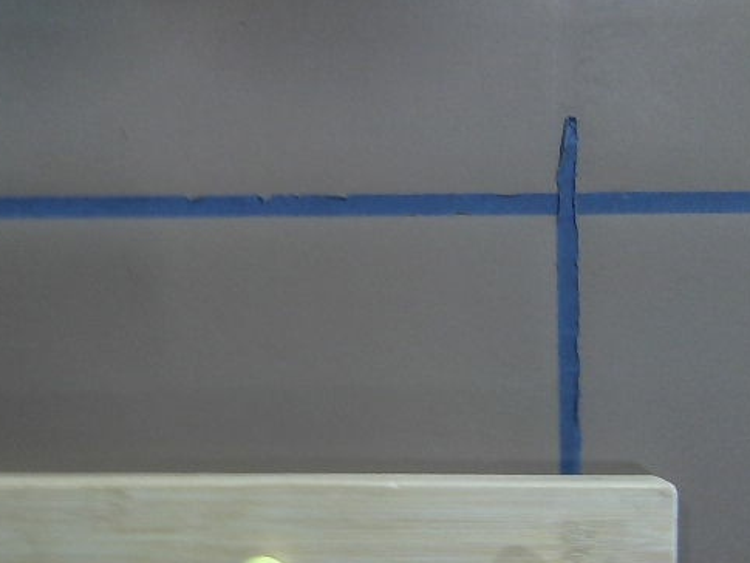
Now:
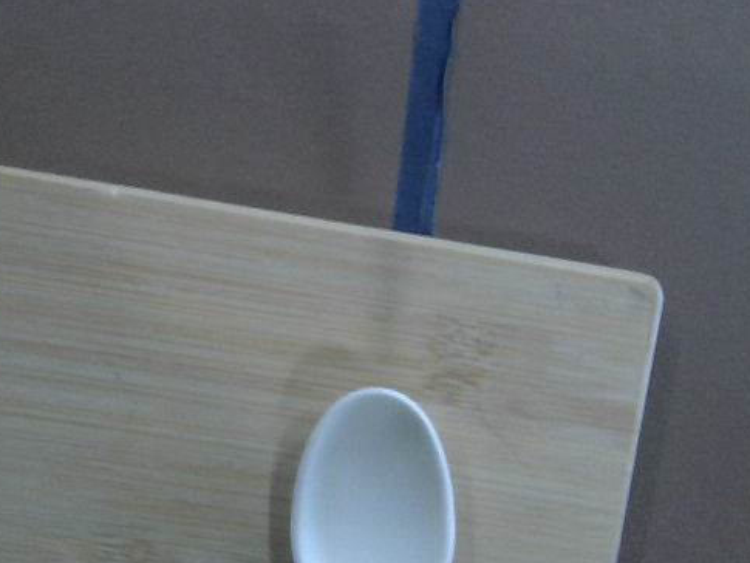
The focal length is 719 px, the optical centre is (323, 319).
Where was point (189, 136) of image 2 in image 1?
[448, 459]
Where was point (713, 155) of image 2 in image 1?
[726, 430]
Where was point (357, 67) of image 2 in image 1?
[531, 411]
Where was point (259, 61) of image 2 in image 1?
[479, 415]
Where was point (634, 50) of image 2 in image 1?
[675, 381]
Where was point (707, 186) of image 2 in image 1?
[725, 447]
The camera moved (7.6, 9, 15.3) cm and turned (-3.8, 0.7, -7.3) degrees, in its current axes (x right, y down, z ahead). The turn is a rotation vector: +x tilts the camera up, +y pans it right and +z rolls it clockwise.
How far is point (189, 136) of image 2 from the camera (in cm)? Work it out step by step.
Same point in image 1: (448, 459)
Lens distortion: small
Without the rotation = (448, 459) rotated by (3.8, -0.7, 7.3) degrees = (422, 424)
Parallax in y = 424 - 136 = 288 px
Pixels from centre = 424 - 319 = 105 px
Depth = (focal length * move down - pixels from centre * move ahead) / parallax = (719 * 9 - 105 * 15.3) / 288 = (6471 - 1606.5) / 288 = 4864.5 / 288 = 16.9 cm
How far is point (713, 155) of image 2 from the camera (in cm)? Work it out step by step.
Same point in image 1: (726, 430)
Lens distortion: small
Without the rotation = (726, 430) rotated by (3.8, -0.7, 7.3) degrees = (696, 430)
Parallax in y = 430 - 155 = 275 px
Pixels from centre = 430 - 319 = 111 px
Depth = (focal length * move down - pixels from centre * move ahead) / parallax = (719 * 9 - 111 * 15.3) / 275 = (6471 - 1698.3) / 275 = 4772.7 / 275 = 17.4 cm
